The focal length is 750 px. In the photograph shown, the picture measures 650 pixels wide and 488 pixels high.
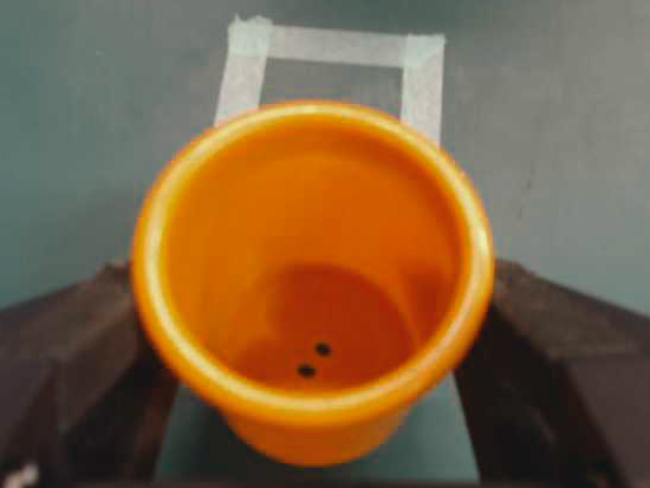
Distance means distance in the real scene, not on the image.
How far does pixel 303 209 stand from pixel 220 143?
2.7 cm

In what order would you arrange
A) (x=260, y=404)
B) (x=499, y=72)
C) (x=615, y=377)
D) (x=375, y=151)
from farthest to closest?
(x=499, y=72) → (x=375, y=151) → (x=260, y=404) → (x=615, y=377)

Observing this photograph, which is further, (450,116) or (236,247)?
(450,116)

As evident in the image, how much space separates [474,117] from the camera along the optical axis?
0.20 m

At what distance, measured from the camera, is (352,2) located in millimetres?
217

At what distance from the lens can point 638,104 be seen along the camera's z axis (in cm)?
20.1

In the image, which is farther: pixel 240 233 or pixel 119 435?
pixel 240 233

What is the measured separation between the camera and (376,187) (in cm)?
13.6

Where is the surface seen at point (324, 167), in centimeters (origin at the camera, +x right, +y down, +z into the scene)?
(0.0, -1.4, 13.7)

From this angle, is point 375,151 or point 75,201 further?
point 75,201

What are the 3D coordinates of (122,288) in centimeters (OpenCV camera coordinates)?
(-3.0, 0.7, 11.1)

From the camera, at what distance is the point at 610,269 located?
17.6 cm

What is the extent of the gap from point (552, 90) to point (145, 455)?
14.3cm

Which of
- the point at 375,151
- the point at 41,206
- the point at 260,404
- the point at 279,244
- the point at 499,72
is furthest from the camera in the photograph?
the point at 499,72

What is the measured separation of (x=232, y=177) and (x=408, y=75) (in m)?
0.09

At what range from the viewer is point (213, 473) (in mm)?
150

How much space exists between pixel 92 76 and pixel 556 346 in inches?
6.05

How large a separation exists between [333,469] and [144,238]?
3.18 inches

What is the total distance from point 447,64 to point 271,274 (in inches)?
3.44

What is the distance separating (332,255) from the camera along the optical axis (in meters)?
0.15

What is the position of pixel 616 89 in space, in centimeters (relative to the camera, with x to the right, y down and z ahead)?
(7.9, -4.2, 20.4)

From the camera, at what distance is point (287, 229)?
0.15m

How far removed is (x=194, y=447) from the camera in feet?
0.50
